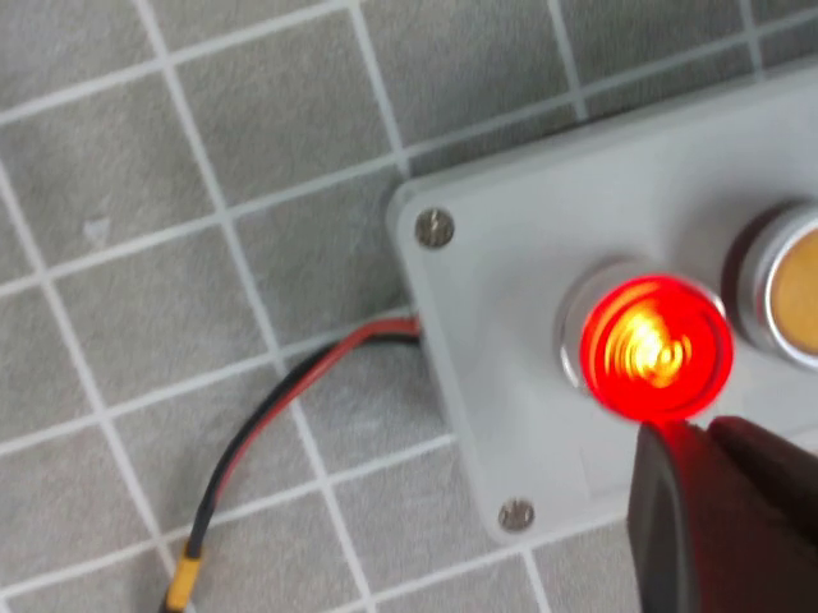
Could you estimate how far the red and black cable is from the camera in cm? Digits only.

21

